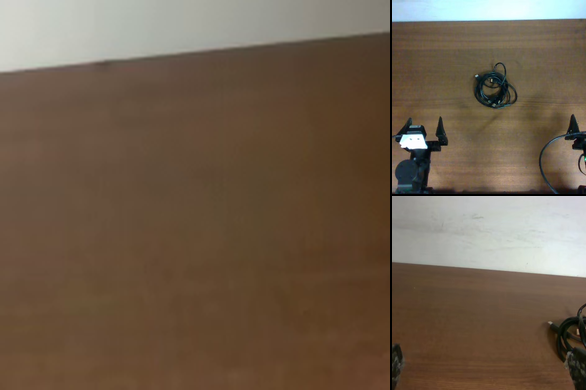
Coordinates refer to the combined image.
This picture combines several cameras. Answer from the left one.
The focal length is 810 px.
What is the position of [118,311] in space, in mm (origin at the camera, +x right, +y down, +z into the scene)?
(-36, 53, 373)

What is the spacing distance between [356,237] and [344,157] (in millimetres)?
83

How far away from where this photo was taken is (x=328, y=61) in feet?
2.057

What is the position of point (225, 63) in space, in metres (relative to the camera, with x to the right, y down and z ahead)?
(0.019, -0.097, 0.621)

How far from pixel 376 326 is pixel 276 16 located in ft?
1.087

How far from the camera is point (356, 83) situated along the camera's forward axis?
0.597 m

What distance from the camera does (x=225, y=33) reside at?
643 mm

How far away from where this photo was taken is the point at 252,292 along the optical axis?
392 mm

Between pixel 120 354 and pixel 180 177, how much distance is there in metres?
0.153

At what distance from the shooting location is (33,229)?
42.7cm

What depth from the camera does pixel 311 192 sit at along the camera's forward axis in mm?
472

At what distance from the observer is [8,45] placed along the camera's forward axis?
0.598 meters

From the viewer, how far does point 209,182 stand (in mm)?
475

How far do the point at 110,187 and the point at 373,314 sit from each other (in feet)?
0.520

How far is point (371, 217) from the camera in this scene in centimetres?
45.2

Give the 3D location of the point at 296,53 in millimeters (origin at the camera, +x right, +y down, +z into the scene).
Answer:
(71, -106, 641)

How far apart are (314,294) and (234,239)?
53mm
